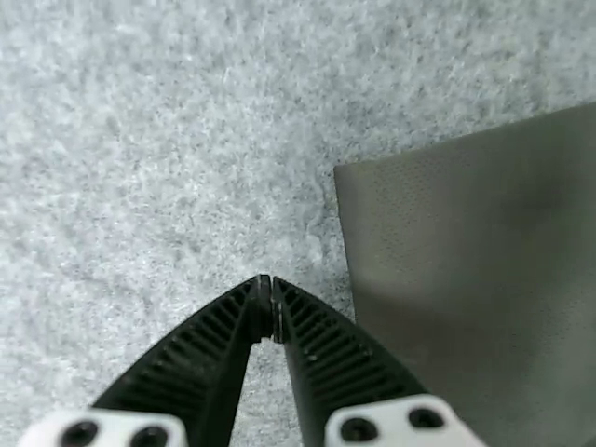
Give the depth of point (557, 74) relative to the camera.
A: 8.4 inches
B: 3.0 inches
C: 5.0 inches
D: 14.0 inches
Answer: C
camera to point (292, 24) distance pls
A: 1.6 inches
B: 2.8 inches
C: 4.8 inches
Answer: C
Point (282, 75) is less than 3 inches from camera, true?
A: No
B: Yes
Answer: A
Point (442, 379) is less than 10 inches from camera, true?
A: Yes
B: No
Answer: A
